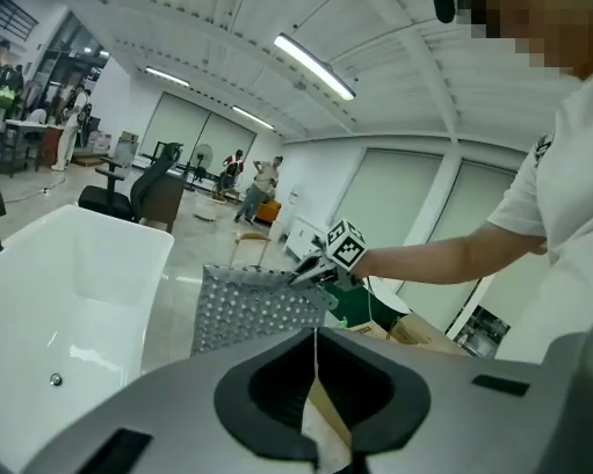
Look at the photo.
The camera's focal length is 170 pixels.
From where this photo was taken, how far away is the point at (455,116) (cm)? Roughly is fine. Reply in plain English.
The z-distance from the camera to the point at (455,116) is 135 cm.
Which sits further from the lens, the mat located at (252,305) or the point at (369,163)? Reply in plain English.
In this photo, of the point at (369,163) and the mat located at (252,305), the more distant one is the point at (369,163).
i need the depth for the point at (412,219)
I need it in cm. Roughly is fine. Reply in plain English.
Along the camera's viewing axis, the point at (412,219) is 206 cm out.
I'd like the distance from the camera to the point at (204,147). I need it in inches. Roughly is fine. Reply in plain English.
The estimated depth of the point at (204,147) from the camera is 183 in.
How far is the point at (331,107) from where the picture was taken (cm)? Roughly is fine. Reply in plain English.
The point at (331,107) appears at a camera distance of 263 cm.
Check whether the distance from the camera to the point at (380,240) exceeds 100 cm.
yes
